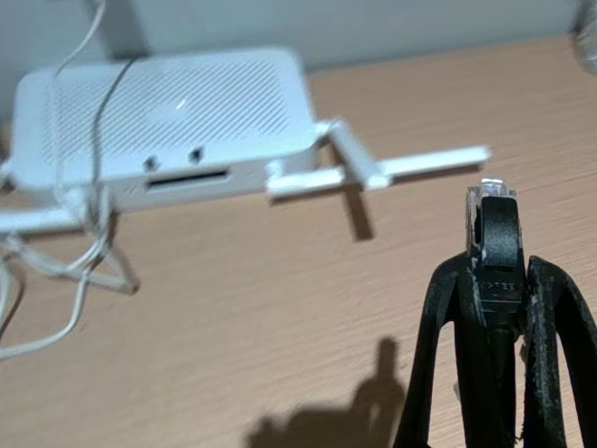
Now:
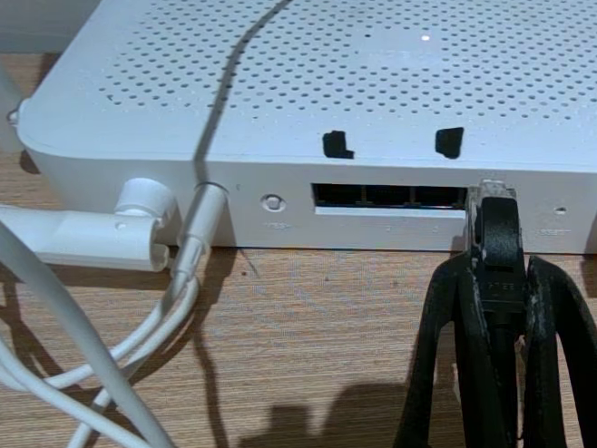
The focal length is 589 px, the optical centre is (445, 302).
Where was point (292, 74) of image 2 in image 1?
[125, 132]
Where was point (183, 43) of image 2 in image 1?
[69, 118]
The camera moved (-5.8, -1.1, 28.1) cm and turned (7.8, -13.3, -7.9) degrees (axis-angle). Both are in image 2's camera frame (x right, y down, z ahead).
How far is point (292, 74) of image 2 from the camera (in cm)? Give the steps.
Match in image 1: (125, 132)
Lens distortion: small
With the camera's turn undone = (125, 132) rotated by (-7.8, 13.3, 7.9) degrees = (309, 198)
Parallax in y = 198 − 74 = 124 px
Pixels from centre = 198 − 302 = -104 px
Depth = (focal length × move down − pixels from centre × move ahead) ÷ parallax = (589 × (-1.1) − (-104) × 28.1) ÷ 124 = (-647.9 − (-2922.4)) ÷ 124 = 2274.5 ÷ 124 = 18.3 cm
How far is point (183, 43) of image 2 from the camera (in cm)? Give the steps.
Match in image 1: (69, 118)
Lens distortion: small
With the camera's turn undone = (69, 118) rotated by (-7.8, 13.3, 7.9) degrees = (267, 183)
Parallax in y = 183 − 43 = 140 px
Pixels from centre = 183 − 302 = -119 px
Depth = (focal length × move down − pixels from centre × move ahead) ÷ parallax = (589 × (-1.1) − (-119) × 28.1) ÷ 140 = (-647.9 − (-3343.9)) ÷ 140 = 2696 ÷ 140 = 19.3 cm
